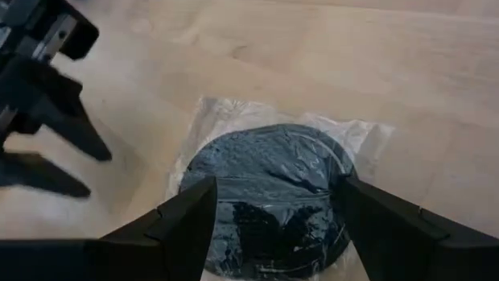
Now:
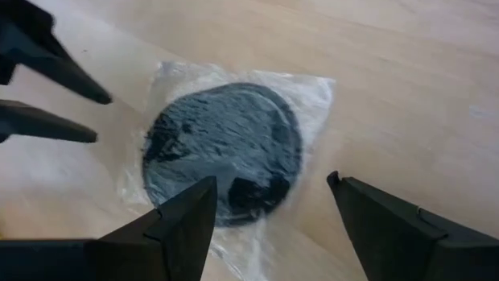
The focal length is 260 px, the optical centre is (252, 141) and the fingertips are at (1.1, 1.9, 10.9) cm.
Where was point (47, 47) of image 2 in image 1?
[69, 112]
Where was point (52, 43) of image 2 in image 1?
[76, 106]
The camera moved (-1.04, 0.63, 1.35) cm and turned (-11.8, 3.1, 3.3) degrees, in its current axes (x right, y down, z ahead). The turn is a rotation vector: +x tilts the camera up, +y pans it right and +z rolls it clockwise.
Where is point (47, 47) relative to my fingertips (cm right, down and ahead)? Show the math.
In image 1: (69, 112)
Lens distortion: small
Corrected for the turn = (69, 112) rotated by (11.8, -3.1, -3.3) degrees = (35, 65)
Shift in y = 65 - 47 = 18 px
Pixels from centre = 65 - 141 = -76 px
Depth = (focal length × move down - pixels from centre × move ahead) / shift = (260 × 0.63 - (-76) × 1.35) / 18 = (163.8 - (-102.6)) / 18 = 266.4 / 18 = 14.8 cm
Right of the camera ≈ -11.9 cm
Down from the camera ≈ -5.4 cm
From the fingertips = (right, down, depth) - fingertips = (-11.9, -5.4, 14.8) - (1.1, 1.9, 10.9) = (-13.0, -7.3, 3.9) cm
Between the fingers? no
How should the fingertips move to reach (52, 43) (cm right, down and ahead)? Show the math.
In image 1: (76, 106)
Lens distortion: small, but the point shifts too little to triangulate reliably
Estimated depth ≈ 15.4 cm
Right of the camera ≈ -12.0 cm
Down from the camera ≈ -6.0 cm
From the fingertips = (right, down, depth) - fingertips = (-12.0, -6.0, 15.4) - (1.1, 1.9, 10.9) = (-13.1, -7.9, 4.5) cm
Between the fingers? no
